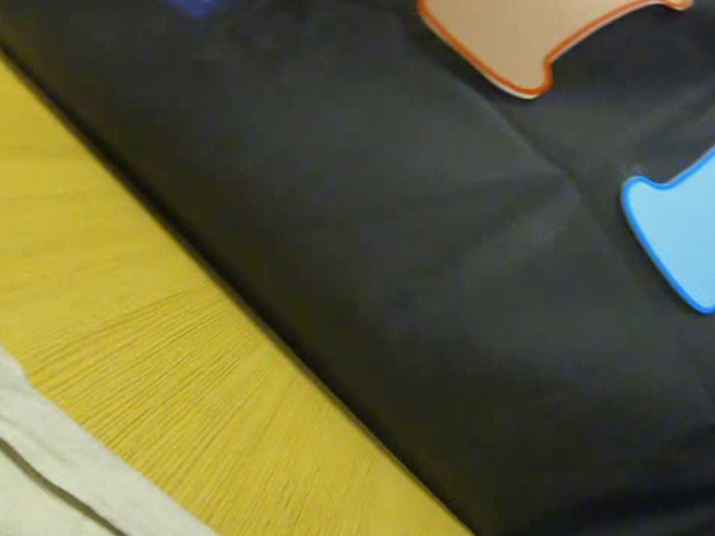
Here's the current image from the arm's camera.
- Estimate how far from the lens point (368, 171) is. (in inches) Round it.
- ~17 in.
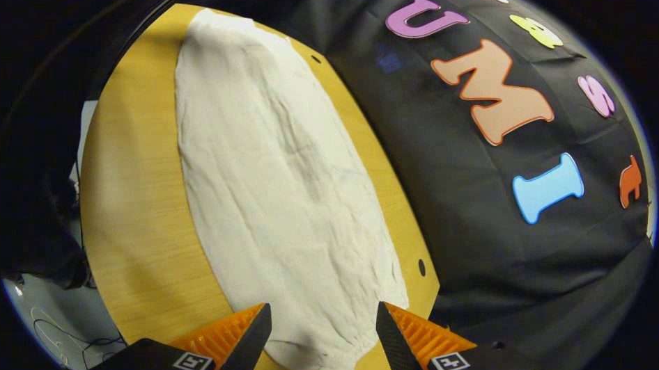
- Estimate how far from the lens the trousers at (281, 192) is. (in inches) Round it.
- ~10 in.
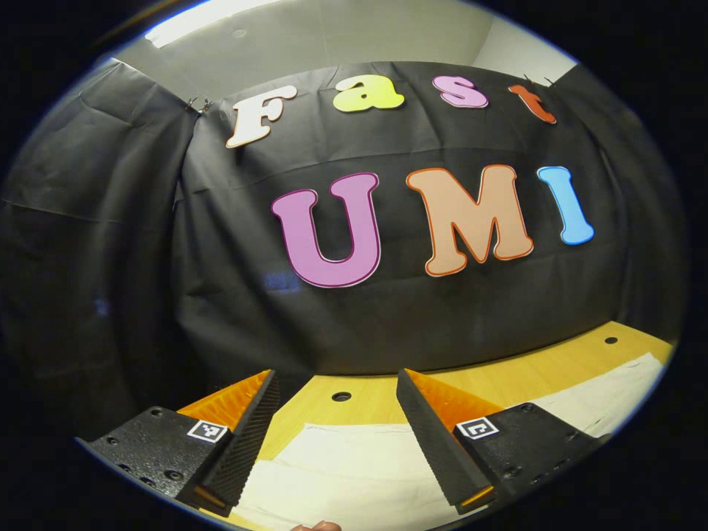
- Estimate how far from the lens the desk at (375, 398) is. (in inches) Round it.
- ~20 in.
